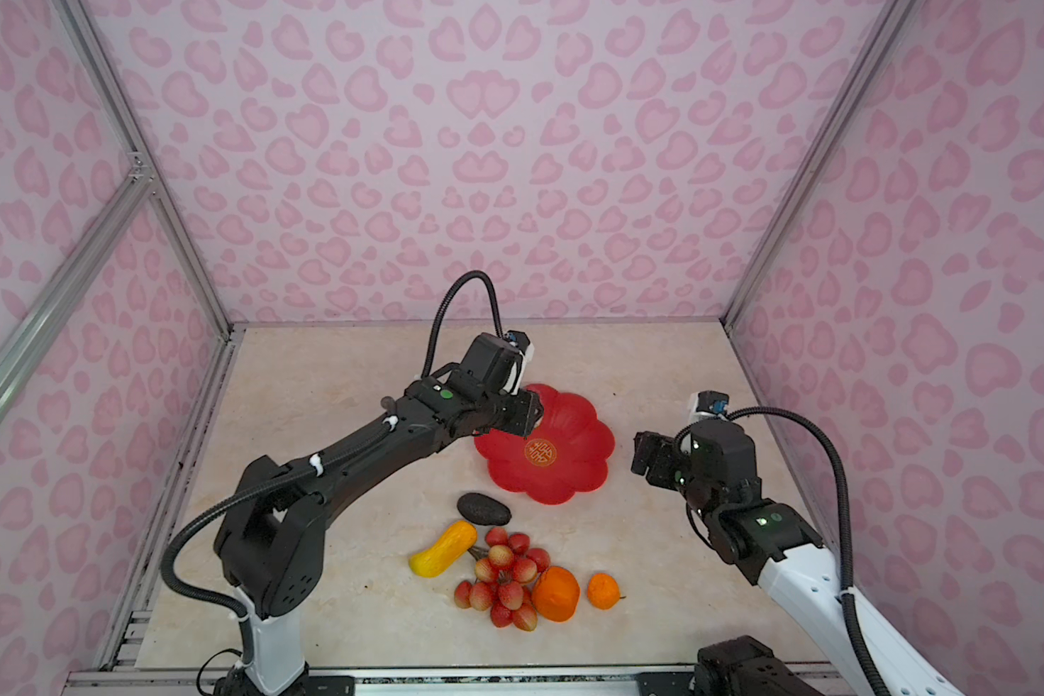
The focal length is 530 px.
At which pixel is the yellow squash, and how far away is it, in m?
(428, 562), 0.841 m
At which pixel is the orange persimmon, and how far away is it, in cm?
(556, 591), 79.2 cm
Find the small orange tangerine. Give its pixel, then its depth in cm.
(603, 589), 81.1 cm
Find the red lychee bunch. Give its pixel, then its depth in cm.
(508, 570), 79.6 cm
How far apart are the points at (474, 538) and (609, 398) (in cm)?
42.8
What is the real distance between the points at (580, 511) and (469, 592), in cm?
25.7
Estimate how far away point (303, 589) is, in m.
0.509
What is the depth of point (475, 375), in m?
0.671
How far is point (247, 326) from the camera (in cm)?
125.0
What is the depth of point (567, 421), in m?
1.047
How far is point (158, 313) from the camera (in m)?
1.027
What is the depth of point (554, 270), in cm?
116.7
